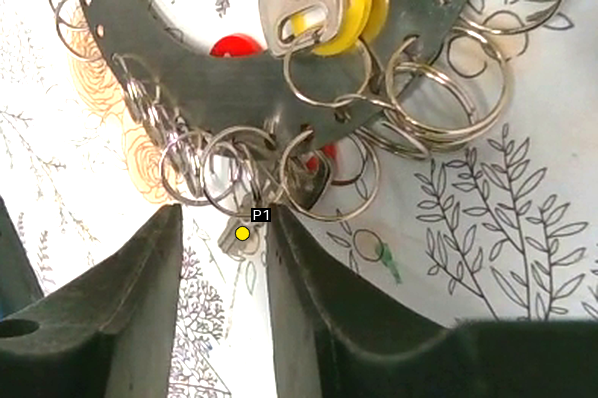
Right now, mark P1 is 2.8 cm from the gripper tips.
